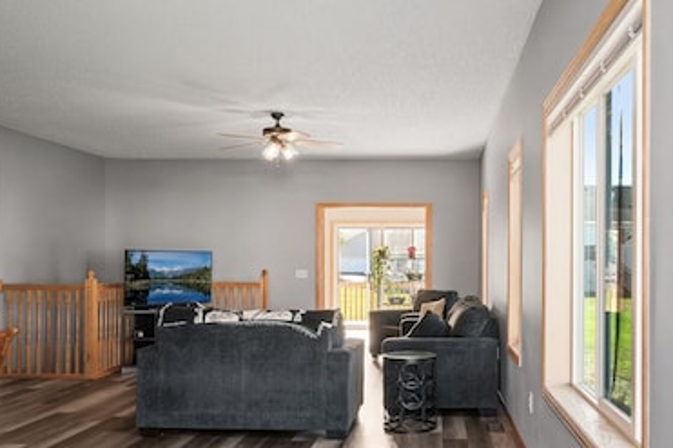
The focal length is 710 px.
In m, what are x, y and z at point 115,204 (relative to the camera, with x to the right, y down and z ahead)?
(-3.03, -0.26, 10.07)

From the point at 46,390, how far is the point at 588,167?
574cm

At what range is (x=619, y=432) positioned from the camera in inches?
103

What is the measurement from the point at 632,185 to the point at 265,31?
2.67 metres

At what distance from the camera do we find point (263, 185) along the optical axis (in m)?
9.84

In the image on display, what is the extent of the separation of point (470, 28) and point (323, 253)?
579cm

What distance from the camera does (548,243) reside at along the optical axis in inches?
138

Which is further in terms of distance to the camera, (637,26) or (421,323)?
(421,323)

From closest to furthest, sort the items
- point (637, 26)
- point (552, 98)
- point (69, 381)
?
point (637, 26)
point (552, 98)
point (69, 381)

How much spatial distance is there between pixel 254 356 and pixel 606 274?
2.66 metres

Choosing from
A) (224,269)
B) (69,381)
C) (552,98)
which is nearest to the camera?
(552,98)

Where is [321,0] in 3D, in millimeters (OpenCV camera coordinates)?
(-75, -1232, 4067)

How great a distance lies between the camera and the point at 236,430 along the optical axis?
524 cm

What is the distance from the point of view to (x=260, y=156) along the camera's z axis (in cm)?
962

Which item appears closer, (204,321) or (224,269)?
(204,321)

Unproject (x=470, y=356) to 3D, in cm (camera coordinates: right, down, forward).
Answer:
(110, 109, 577)

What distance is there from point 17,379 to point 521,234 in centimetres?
571

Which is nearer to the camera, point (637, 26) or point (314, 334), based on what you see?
point (637, 26)

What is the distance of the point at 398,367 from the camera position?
5609 mm

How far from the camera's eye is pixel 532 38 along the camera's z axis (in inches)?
171

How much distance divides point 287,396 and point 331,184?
503cm

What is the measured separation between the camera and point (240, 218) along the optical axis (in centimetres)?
983

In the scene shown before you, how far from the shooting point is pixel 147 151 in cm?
940
